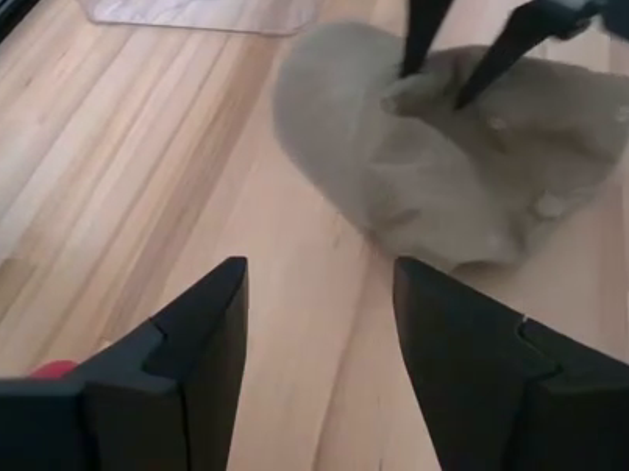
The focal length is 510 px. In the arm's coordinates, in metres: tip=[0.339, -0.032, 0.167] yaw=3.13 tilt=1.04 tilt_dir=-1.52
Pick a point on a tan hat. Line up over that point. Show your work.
Tan hat: at (476, 177)
Spot straight below the gripper: (336, 460)
Gap right in the picture ≈ 0.090 m
Gap up in the picture ≈ 0.137 m
Picture right, in the arm's axes = (cos(yaw), sin(yaw)) = (cos(3.13), sin(3.13)) = (-1.000, 0.012)
Picture up, in the arm's axes = (-sin(yaw), cos(yaw)) = (-0.012, -1.000)
Move = gap right × picture right + gap up × picture up = 0.090 × (-1.000, 0.012) + 0.137 × (-0.012, -1.000) = (-0.092, -0.136) m
Target = tip + move = (0.339, -0.032) + (-0.092, -0.136) = (0.247, -0.168) m
Distance to move = √((-0.092)² + (-0.136)²) = 0.164 m
Already lined up (within 0.02 m)? 0.164 ≥ 0.02, so no
